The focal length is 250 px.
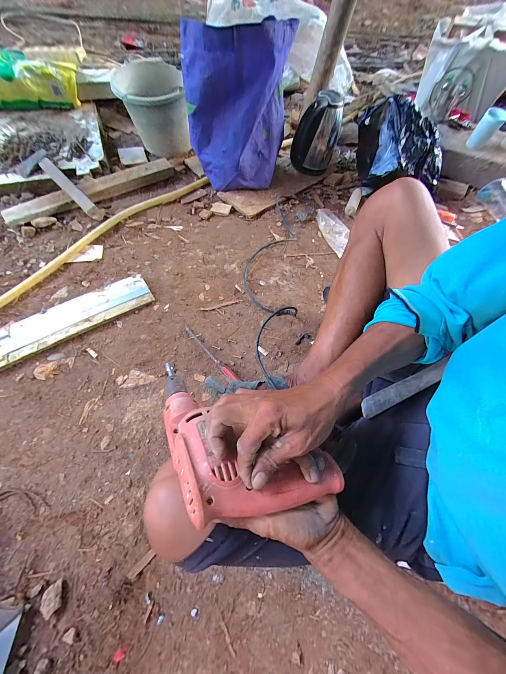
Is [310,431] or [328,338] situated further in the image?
[328,338]

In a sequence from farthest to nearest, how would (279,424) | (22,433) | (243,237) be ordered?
(243,237) → (22,433) → (279,424)

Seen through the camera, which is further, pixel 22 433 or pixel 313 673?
pixel 22 433

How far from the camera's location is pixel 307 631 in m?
0.392

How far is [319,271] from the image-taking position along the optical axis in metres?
0.723

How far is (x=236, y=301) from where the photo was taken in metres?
0.649

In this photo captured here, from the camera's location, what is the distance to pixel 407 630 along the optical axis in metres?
0.230

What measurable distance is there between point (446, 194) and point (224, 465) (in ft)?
4.283

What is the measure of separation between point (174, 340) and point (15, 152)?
94.2 cm

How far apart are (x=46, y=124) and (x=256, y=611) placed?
1.582m

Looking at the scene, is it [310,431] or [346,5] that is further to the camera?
[346,5]

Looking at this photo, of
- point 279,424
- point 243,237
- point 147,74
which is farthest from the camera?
point 147,74

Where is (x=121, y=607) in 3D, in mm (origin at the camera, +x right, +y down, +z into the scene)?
(-212, 436, 400)

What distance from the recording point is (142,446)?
0.496 meters

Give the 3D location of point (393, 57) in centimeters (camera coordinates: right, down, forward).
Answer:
(99.7, -197.6, 175.5)

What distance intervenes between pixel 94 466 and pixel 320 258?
0.757 meters

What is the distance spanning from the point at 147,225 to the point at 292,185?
0.578 meters

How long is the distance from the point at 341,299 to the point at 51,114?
1.360 meters

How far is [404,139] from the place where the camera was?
80.8cm

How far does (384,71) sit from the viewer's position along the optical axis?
1702 mm

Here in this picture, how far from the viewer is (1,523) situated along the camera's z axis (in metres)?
0.444

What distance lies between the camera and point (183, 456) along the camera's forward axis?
0.271 metres

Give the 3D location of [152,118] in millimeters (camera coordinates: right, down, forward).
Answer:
(-363, -791, 897)
